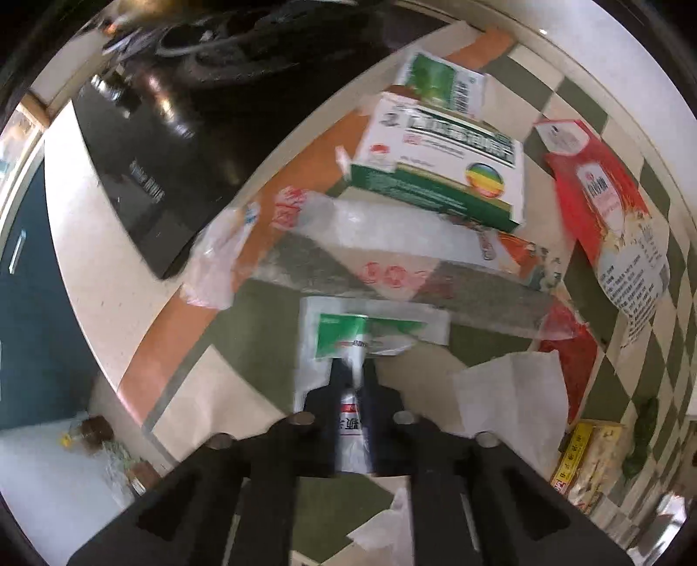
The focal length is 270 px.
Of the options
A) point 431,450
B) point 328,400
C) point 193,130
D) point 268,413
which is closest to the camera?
point 431,450

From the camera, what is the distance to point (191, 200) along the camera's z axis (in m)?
0.165

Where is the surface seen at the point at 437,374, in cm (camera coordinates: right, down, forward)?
(5.5, 5.0, 15.3)

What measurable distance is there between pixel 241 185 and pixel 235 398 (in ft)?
0.476

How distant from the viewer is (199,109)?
0.180 meters

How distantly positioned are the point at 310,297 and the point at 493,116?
232 millimetres

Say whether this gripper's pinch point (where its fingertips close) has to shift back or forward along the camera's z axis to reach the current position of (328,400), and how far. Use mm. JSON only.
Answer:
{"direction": "back", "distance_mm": 43}

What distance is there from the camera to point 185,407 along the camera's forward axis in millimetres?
147

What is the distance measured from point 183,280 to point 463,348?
0.632 ft

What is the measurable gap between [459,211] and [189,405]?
228 mm

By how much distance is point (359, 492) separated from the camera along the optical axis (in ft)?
0.458

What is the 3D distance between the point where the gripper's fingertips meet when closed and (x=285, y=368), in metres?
0.042

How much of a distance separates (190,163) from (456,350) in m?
0.245

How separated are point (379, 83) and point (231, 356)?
248 mm

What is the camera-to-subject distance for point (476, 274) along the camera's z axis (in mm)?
159

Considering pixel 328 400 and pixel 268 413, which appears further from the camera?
pixel 268 413

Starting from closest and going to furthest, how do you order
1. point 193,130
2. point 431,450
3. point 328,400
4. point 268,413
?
point 431,450, point 328,400, point 268,413, point 193,130

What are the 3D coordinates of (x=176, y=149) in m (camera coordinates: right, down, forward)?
(-0.153, -0.129, 0.173)

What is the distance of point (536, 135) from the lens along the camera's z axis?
17.7 centimetres

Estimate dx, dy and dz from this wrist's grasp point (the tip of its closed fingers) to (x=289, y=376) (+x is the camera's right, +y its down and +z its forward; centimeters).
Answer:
(-3.4, 1.4, 1.9)

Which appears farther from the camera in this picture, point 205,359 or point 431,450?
point 205,359

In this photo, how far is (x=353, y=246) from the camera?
0.531ft

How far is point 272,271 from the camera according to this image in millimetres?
160

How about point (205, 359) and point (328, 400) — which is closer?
point (328, 400)

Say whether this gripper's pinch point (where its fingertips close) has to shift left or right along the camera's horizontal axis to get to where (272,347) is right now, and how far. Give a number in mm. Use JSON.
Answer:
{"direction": "left", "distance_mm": 45}

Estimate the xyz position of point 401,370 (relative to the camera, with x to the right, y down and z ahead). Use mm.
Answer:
(33, 46, 153)

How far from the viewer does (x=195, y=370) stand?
15.1cm
